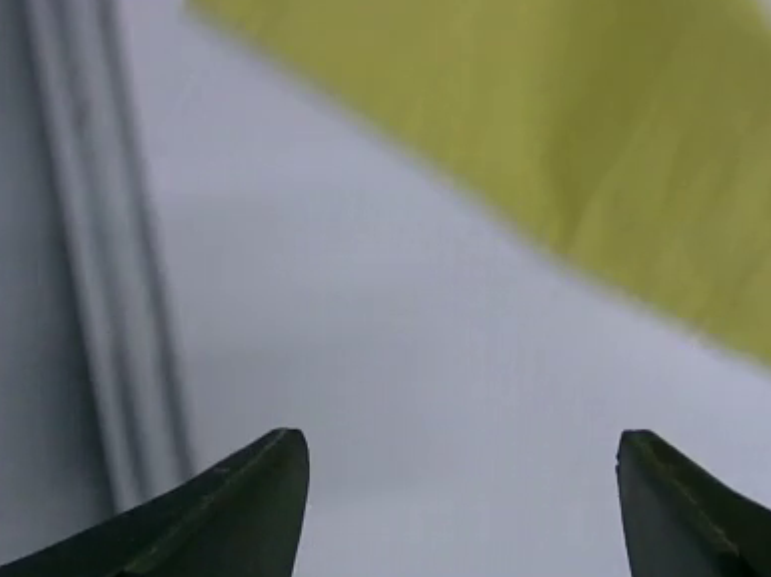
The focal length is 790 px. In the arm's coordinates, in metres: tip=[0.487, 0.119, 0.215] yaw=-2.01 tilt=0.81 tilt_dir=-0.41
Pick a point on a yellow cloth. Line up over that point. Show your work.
Yellow cloth: pixel (558, 30)
Going straight down, the gripper lands at: (496, 350)
Gap right in the picture ≈ 0.029 m
Gap up in the picture ≈ 0.142 m
Picture right, in the arm's axes = (cos(yaw), sin(yaw)) = (cos(-2.01), sin(-2.01)) = (-0.425, -0.905)
Picture up, in the arm's axes = (-sin(yaw), cos(yaw)) = (0.905, -0.425)
Move = gap right × picture right + gap up × picture up = 0.029 × (-0.425, -0.905) + 0.142 × (0.905, -0.425) = (0.116, -0.087) m
Target = tip + move = (0.487, 0.119) + (0.116, -0.087) = (0.603, 0.032) m
Length of the move = √(0.116² + (-0.087)²) = 0.145 m
Lined up already (within 0.02 m)? 0.145 ≥ 0.02, so no
